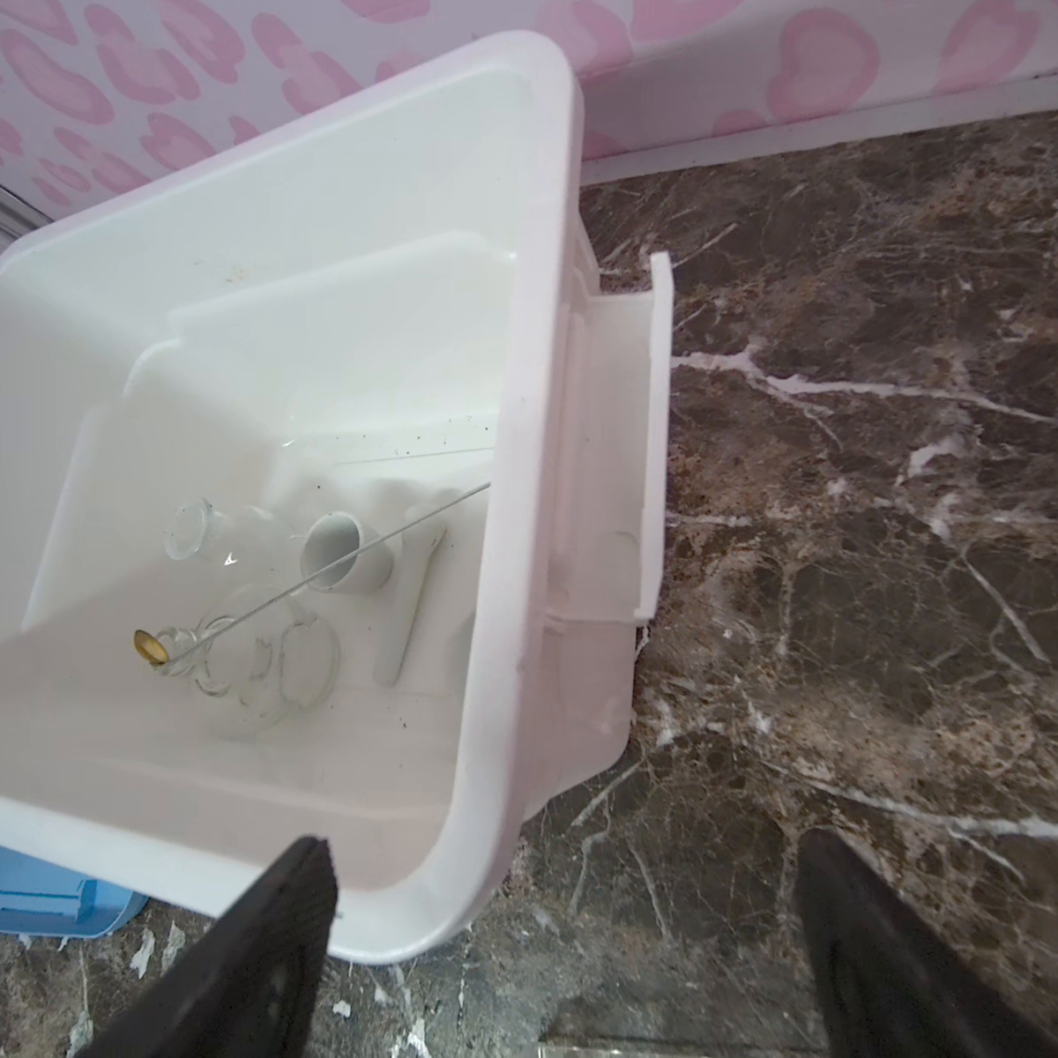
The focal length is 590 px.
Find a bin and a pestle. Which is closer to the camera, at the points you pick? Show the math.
Bin: at (516, 459), depth ≈ 13.9 cm
Pestle: at (410, 605), depth ≈ 34.2 cm
Compare the depths: 13.9 < 34.2
Answer: bin
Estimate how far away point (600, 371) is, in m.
0.17
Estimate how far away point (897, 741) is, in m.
0.24
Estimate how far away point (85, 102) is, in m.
0.47
